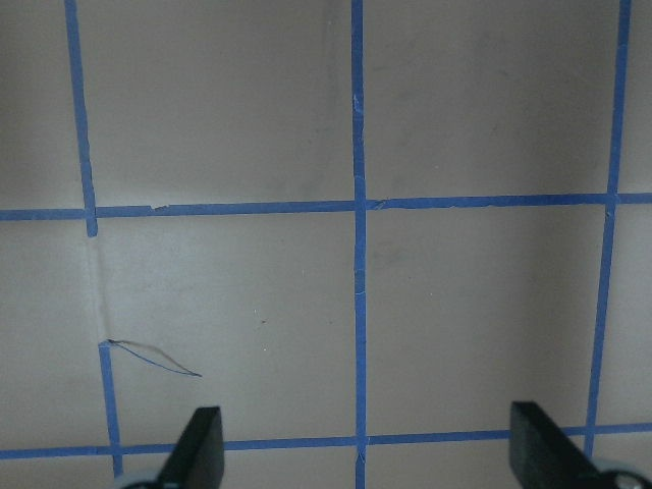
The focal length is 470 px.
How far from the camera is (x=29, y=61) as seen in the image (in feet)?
1.307

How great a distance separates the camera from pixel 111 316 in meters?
0.447

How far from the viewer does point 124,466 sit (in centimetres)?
47.5

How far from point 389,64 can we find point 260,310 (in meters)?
0.252

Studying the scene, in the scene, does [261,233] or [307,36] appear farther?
[261,233]

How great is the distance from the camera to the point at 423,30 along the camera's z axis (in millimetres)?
406

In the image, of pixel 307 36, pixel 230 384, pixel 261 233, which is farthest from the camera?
pixel 230 384

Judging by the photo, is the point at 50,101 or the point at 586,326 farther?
the point at 586,326

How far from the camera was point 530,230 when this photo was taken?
44.6 cm

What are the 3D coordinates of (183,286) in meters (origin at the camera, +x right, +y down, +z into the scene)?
(-0.135, 0.038, 0.445)

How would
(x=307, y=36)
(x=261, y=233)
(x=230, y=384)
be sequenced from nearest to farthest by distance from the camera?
(x=307, y=36)
(x=261, y=233)
(x=230, y=384)

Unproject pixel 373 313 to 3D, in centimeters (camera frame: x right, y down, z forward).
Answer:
(4.4, 6.5, 45.8)

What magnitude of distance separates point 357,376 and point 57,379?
291 millimetres

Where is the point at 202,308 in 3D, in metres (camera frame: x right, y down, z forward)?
(-0.119, 0.059, 0.450)

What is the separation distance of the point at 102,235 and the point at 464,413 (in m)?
0.393

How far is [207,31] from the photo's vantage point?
0.399 meters

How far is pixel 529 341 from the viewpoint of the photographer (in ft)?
1.541

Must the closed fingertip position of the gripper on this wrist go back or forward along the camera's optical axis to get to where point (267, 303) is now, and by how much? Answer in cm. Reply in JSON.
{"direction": "forward", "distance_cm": 29.1}

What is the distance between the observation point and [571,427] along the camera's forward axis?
49.2 cm

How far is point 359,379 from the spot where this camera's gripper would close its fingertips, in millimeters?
321

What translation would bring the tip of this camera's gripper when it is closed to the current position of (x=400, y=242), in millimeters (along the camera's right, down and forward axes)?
(57, -61, 284)

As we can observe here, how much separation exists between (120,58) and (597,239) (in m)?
0.463

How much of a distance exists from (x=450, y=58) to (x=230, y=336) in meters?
0.324

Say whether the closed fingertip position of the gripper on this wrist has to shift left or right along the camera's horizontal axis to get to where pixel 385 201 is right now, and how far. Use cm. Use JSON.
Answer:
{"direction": "right", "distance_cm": 4.1}

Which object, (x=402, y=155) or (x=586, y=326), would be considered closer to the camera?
(x=402, y=155)

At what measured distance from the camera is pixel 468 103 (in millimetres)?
420

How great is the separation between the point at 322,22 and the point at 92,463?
474 mm
